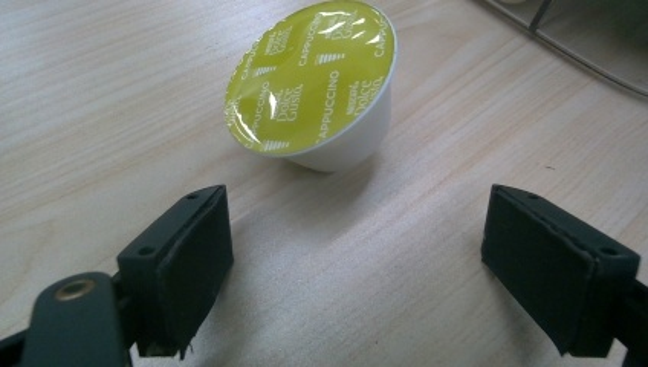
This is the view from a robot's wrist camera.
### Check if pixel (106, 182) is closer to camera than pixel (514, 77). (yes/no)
yes

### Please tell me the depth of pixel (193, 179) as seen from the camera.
0.118 m

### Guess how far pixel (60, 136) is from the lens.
0.127 m

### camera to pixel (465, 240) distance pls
0.107 m

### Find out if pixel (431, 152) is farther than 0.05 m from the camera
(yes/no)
yes

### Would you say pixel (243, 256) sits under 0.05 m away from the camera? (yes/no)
no

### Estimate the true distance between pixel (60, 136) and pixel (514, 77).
0.186 m

